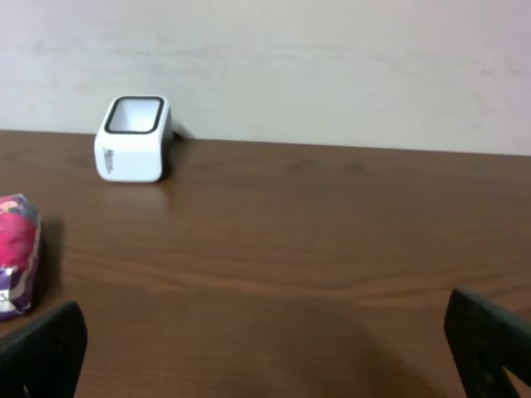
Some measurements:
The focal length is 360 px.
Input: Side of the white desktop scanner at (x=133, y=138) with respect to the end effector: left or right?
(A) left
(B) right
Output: A
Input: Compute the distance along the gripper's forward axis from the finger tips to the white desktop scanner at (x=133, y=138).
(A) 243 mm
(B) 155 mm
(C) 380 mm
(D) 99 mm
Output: C
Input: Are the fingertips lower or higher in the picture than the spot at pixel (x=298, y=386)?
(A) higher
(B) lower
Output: A
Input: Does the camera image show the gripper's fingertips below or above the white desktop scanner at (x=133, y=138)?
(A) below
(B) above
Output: A
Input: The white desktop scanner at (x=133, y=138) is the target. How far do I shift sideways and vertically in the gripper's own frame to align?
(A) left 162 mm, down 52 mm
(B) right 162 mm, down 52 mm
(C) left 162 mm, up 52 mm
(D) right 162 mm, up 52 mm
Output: A
